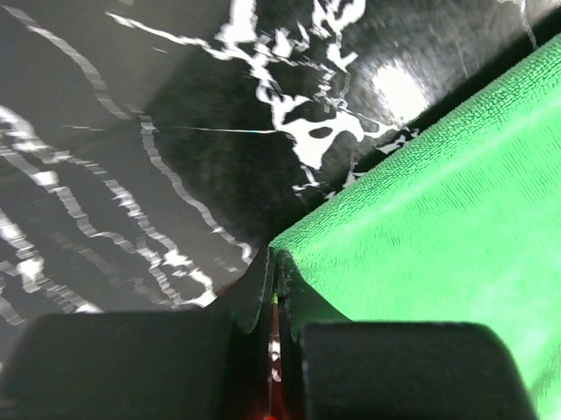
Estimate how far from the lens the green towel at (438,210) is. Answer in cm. 14.5 centimeters
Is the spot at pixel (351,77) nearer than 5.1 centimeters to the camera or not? no
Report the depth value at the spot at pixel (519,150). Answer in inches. 5.2 inches
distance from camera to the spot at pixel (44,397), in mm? 29 millimeters
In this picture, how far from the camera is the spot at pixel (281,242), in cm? 15.1 centimeters
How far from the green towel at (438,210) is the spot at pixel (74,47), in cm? 16.0 centimeters
